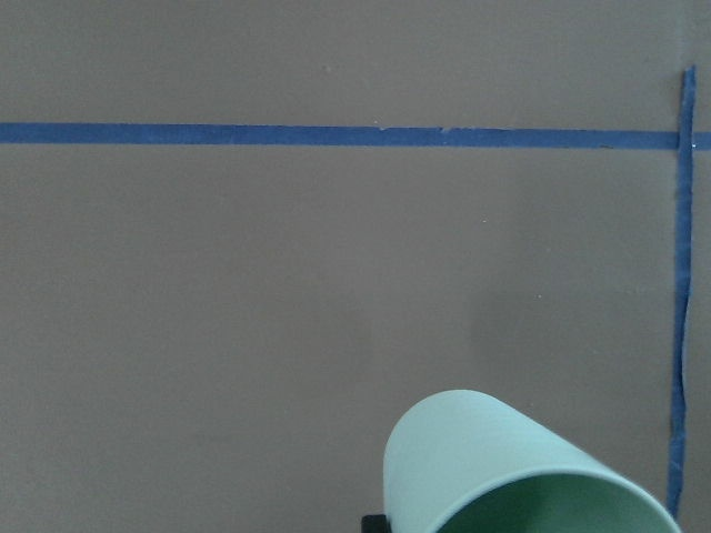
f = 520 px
Question: Check whether the distance from the camera to pixel 531,289 is below 70 centimetres. Yes or no?
Answer: Yes

Question: I'd like the distance from the camera to pixel 522,218. Use cm. Number only.
Answer: 29.3

Question: Would pixel 629,52 be more than 40 centimetres from the camera in this shot? Yes or no?
Answer: No

Question: At what distance from the camera does pixel 373,132 appear in cm? Number only.
Answer: 28.4

Question: depth of pixel 684,128
Use cm. Number only.
Answer: 29.9

